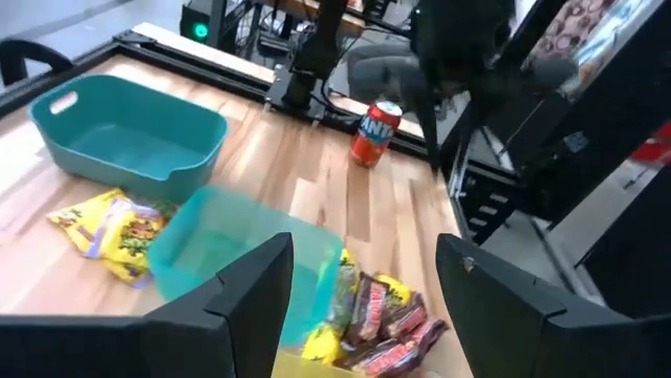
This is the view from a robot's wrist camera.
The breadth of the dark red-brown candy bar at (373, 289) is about 0.031 meters.
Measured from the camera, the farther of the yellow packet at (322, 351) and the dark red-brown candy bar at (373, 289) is the dark red-brown candy bar.
